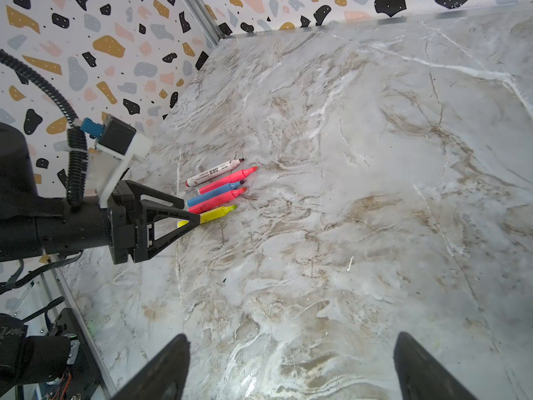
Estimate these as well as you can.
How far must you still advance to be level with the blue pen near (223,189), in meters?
0.319
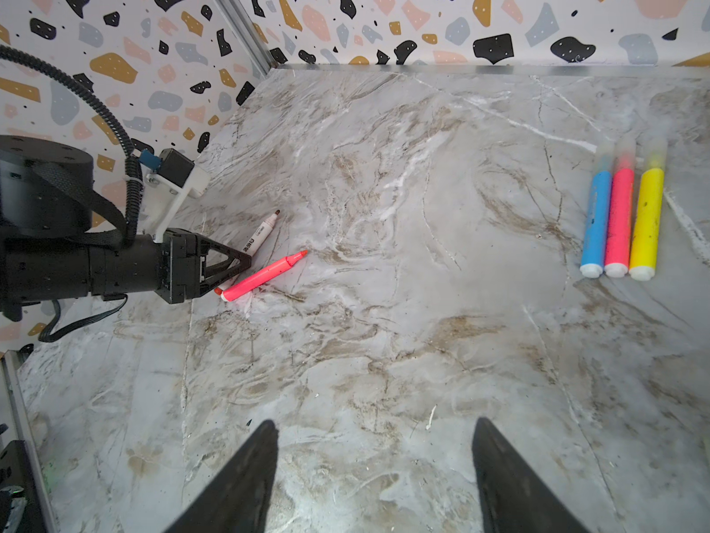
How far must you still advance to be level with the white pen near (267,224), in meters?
0.335
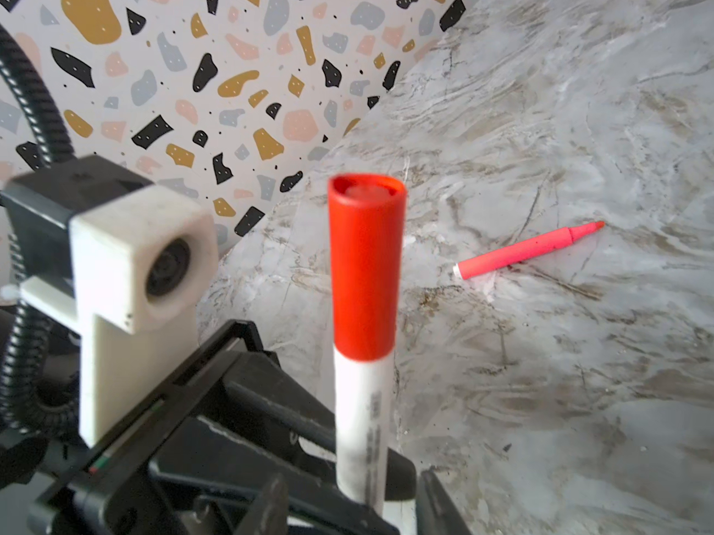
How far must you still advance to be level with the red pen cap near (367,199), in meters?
0.009
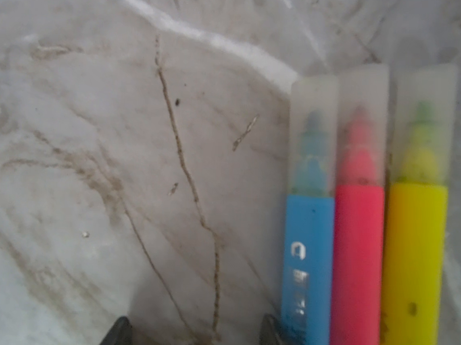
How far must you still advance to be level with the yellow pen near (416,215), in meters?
0.008
